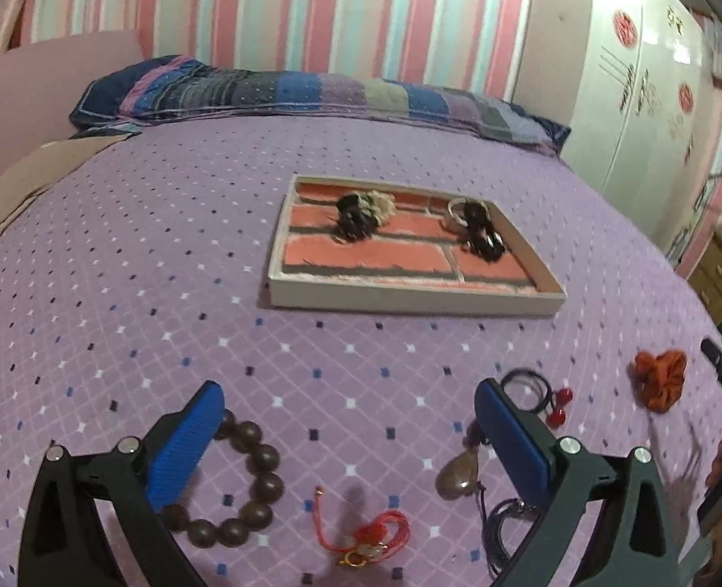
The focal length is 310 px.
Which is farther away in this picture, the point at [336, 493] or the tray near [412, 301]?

The tray near [412, 301] is the farther one.

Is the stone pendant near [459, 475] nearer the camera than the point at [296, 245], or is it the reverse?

Looks like the stone pendant near [459, 475].

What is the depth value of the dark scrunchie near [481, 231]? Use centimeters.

Roughly 40 cm from the viewpoint.

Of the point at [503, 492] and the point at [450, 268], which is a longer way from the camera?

The point at [450, 268] is farther.

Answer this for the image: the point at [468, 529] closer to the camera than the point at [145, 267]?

yes

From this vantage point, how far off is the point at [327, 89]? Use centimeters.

92 cm from the camera.

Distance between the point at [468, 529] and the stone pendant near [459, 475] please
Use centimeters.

I get 4 cm.

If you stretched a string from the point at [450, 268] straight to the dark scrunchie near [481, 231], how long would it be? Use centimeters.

I'd say 9 cm.

